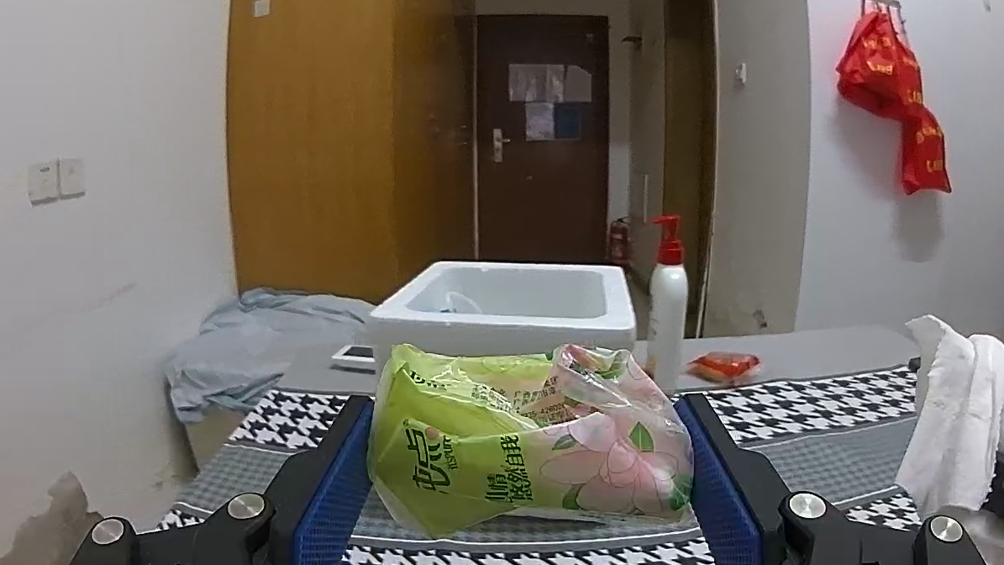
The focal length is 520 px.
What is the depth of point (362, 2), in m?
1.39
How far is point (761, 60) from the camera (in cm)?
167.2
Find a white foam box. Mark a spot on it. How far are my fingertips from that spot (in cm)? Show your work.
Where the fingertips would meet: at (524, 400), depth ≈ 13.1 cm
White foam box: at (416, 316), depth ≈ 34.2 cm
Forward = object depth - fingertip depth = 34.2 - 13.1 = 21.1 cm
Right of the fingertips ≈ -7.3 cm
Down from the fingertips ≈ -0.1 cm
Distance = √(forward² + right² + down²) = √(21.1² + (-7.3)² + (-0.1)²) = 22.3 cm
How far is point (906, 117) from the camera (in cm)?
128.3
